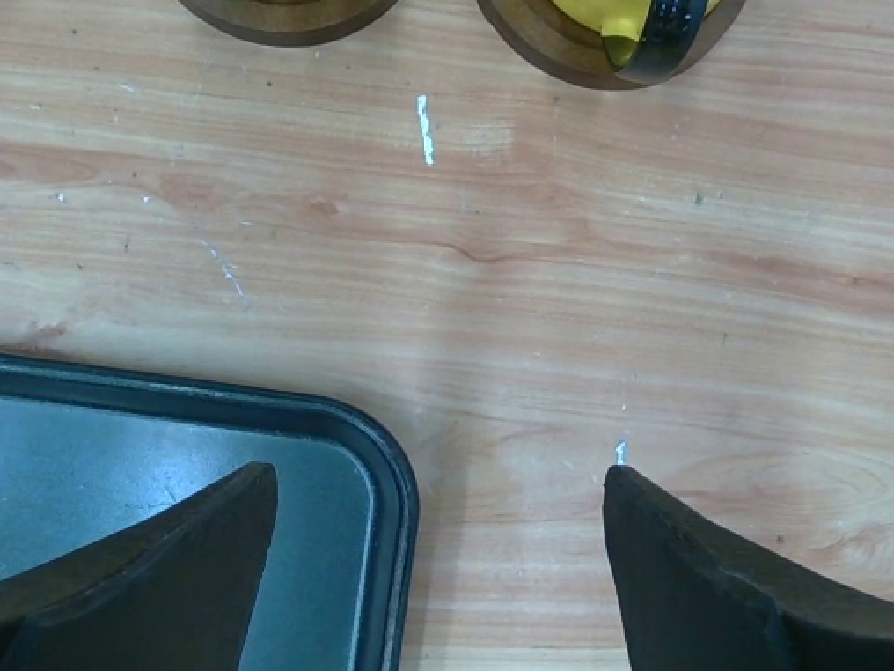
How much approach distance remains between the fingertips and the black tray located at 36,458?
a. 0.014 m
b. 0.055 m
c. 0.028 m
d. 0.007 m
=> b
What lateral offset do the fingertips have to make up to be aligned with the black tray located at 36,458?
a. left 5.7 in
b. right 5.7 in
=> a
